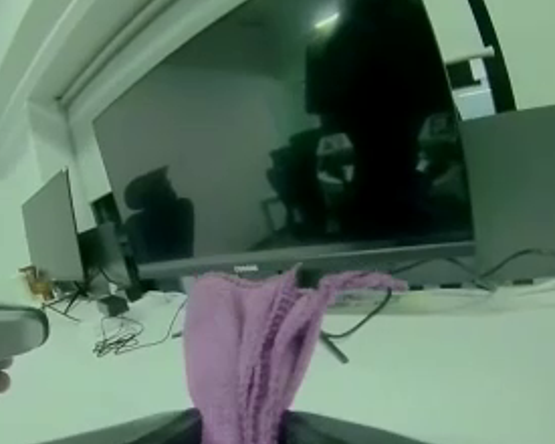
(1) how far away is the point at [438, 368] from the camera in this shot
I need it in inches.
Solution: Maybe 11.1 inches.
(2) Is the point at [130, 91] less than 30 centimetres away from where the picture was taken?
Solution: No.
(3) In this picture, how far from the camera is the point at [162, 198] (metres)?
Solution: It's roughly 0.513 metres from the lens.
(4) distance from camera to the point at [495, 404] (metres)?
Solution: The depth is 0.208 metres.
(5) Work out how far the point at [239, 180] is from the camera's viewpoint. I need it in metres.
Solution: Maybe 0.425 metres.
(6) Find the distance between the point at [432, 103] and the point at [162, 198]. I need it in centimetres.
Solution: About 42.9 centimetres apart.
